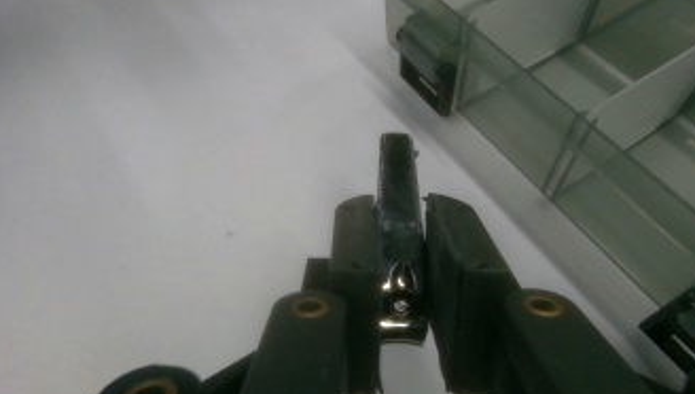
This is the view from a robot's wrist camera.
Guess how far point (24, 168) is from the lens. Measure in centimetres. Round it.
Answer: roughly 18 centimetres
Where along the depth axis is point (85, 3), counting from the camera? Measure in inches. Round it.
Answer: roughly 9 inches
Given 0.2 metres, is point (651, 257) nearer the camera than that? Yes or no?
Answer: yes
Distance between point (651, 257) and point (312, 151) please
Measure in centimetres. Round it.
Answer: roughly 11 centimetres
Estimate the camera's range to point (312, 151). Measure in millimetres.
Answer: roughly 172 millimetres
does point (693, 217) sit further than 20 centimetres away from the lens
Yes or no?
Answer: no
